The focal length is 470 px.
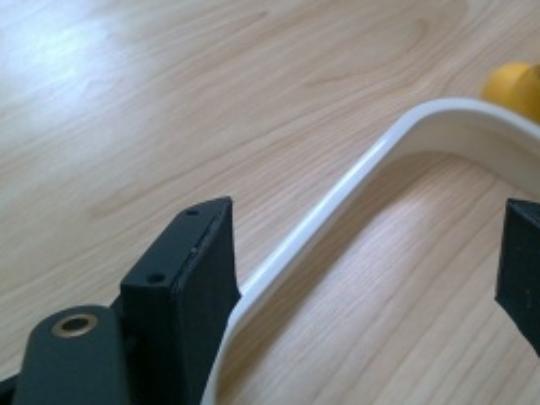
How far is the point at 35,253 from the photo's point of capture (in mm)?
173

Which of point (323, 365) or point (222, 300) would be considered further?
point (323, 365)

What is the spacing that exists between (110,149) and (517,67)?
19.5 centimetres

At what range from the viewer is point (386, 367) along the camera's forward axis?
0.504 feet

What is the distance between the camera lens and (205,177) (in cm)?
19.5

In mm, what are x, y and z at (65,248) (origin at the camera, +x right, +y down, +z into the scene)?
(-71, 16, 175)

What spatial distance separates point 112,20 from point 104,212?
0.393 feet

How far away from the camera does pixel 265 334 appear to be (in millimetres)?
159

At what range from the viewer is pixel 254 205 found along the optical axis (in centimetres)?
18.9

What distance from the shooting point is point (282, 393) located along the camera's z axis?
148 mm

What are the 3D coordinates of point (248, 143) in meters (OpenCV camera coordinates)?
(-0.009, -0.026, 0.208)

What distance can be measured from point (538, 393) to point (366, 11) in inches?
8.68

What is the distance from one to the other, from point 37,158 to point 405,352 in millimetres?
160

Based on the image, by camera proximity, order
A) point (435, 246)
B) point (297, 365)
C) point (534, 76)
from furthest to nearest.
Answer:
point (534, 76) → point (435, 246) → point (297, 365)

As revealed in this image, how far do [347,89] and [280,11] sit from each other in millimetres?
70

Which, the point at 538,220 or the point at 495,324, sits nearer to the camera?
the point at 538,220

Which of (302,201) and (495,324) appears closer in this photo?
(495,324)

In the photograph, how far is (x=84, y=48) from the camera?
0.24 meters

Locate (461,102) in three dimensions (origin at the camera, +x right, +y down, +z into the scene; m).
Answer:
(0.078, -0.041, 0.181)

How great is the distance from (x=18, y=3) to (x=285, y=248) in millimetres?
196

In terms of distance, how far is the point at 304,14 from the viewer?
0.27 m

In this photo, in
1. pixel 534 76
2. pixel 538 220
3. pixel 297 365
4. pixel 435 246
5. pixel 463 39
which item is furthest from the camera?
pixel 463 39

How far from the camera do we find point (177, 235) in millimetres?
88
